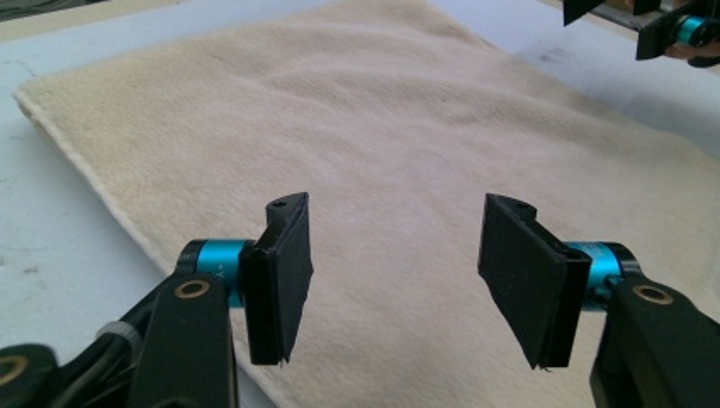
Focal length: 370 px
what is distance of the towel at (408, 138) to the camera ~10.1 inches
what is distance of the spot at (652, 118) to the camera ~12.9 inches
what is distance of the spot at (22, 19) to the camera ~12.0 inches
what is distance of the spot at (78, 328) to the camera ~5.9 inches
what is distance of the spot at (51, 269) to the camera ~6.5 inches
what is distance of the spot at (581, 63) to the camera ~15.2 inches
